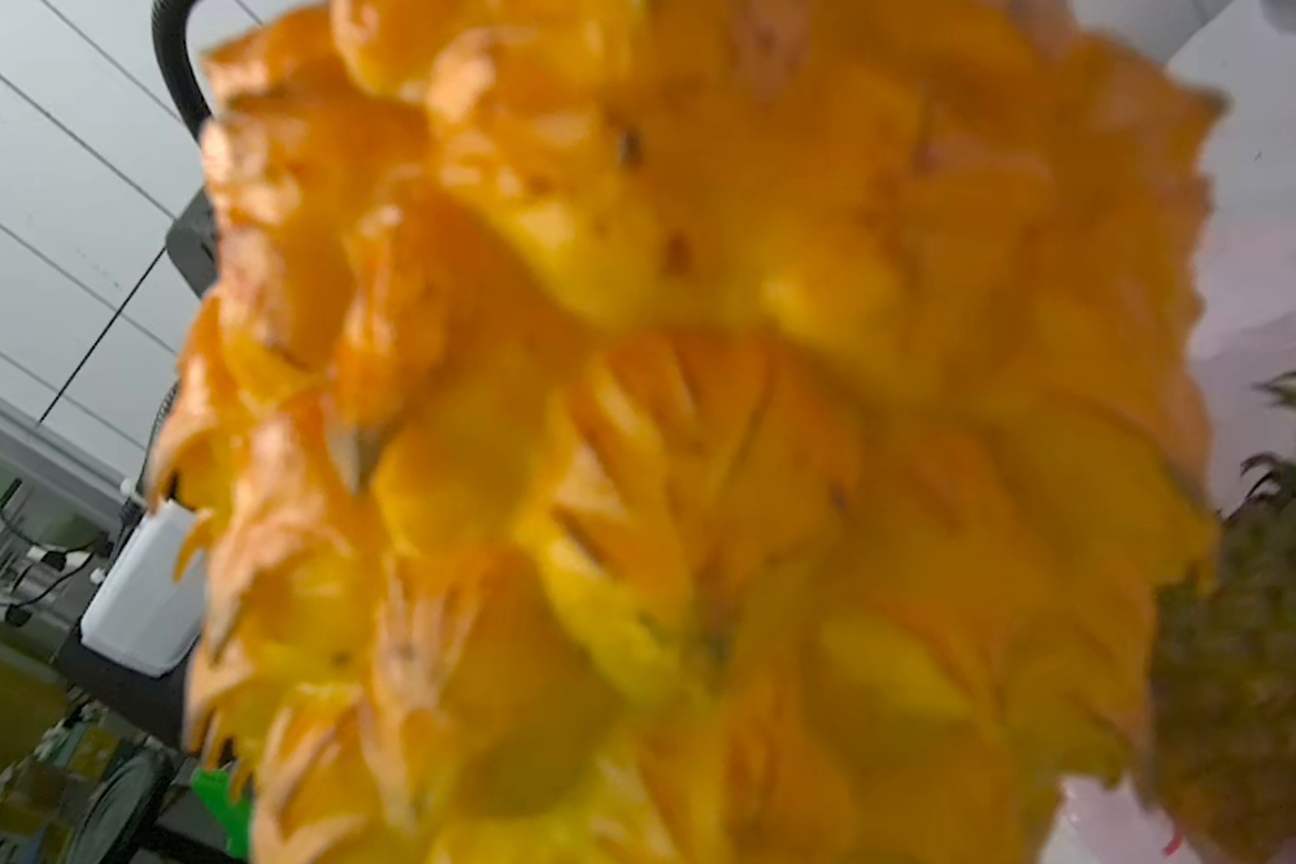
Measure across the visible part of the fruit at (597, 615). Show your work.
Physical size ≈ 7.9 cm
Edges: (208, 611), (1156, 623)
Apparent size = sqrt((1156 - 208)^2 + (623 - 611)^2) = 948 px
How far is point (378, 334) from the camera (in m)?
0.061
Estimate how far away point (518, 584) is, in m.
0.061
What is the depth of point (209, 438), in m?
0.076
